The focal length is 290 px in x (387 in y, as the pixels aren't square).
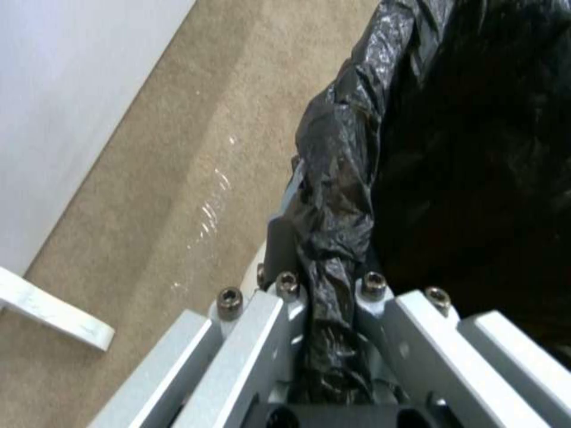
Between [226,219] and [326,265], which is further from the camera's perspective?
[226,219]

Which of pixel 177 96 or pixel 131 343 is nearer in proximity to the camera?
pixel 131 343

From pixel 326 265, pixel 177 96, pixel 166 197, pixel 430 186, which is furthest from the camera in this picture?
pixel 177 96

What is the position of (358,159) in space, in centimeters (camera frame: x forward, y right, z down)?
(11.3, 2.9, -1.6)

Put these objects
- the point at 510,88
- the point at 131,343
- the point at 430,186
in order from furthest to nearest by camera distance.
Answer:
1. the point at 131,343
2. the point at 430,186
3. the point at 510,88

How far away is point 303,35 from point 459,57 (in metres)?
0.725

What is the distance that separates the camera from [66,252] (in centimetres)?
45.0

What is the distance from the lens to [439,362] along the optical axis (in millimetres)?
68

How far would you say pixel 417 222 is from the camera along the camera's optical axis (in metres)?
0.226

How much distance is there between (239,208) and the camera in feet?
1.886

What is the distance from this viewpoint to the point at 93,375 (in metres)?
0.411

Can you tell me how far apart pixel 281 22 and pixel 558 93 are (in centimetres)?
74.5

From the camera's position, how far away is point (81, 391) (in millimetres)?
402

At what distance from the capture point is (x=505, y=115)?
0.588 ft

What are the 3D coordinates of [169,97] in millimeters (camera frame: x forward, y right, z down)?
(596, -239, -179)

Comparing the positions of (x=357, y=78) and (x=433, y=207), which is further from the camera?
(x=433, y=207)

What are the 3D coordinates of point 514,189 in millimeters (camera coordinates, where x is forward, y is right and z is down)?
(190, 151, -11)

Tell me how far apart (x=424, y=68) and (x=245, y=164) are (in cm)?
49.2

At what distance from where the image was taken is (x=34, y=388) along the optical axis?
38.7 cm

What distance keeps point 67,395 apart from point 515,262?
526 millimetres

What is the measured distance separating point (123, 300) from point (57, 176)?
0.166 m

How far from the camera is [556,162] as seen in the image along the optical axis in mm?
176

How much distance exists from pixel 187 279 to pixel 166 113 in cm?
26.1
